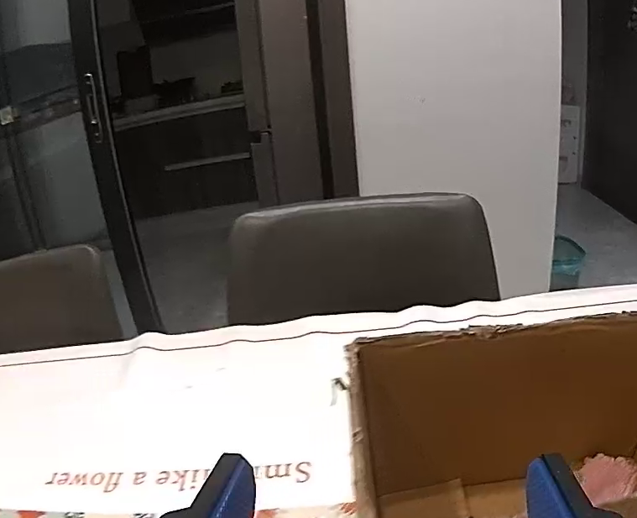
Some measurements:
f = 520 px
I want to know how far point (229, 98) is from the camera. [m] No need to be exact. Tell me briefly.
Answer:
Measured from the camera, point (229, 98) is 3.2 meters away.
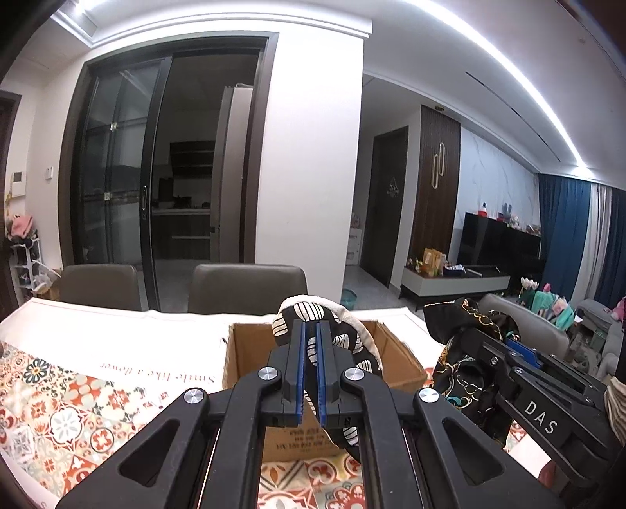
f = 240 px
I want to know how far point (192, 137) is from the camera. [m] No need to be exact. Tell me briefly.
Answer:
Measured from the camera, point (192, 137) is 2.8 meters away.
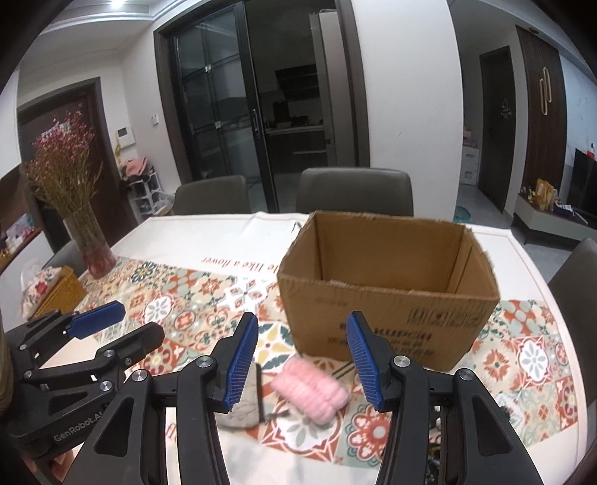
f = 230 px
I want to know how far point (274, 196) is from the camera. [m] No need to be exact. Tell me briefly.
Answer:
Measured from the camera, point (274, 196) is 1.8 meters away.
